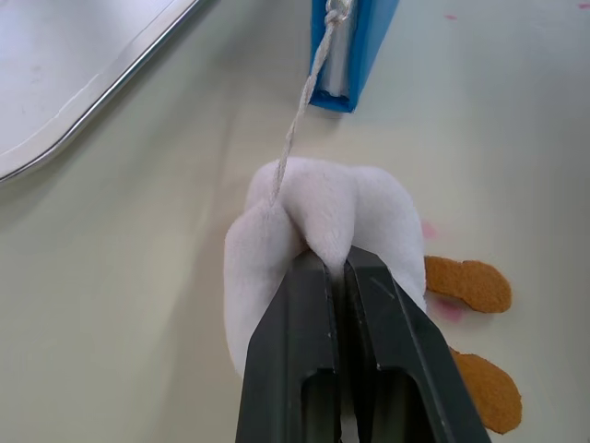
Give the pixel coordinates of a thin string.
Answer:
[304, 101]

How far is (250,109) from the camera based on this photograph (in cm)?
16.6

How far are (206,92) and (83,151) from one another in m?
0.060

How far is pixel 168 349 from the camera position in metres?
0.107

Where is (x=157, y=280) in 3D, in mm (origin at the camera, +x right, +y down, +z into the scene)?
(-46, 20, 120)

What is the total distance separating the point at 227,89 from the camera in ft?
0.566

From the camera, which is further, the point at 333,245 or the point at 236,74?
the point at 236,74

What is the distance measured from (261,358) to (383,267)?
0.110 feet

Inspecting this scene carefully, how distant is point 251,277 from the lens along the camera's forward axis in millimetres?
87

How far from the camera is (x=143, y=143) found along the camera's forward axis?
0.154 meters

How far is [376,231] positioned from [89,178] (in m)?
0.114

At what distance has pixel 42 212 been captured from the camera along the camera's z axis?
134mm

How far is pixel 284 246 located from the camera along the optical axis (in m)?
0.090

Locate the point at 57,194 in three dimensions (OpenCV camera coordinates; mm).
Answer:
(-92, -10, 138)

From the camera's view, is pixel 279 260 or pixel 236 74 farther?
pixel 236 74

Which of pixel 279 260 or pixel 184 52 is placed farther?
pixel 184 52

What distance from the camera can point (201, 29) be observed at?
19.5cm

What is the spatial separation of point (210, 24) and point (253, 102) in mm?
67
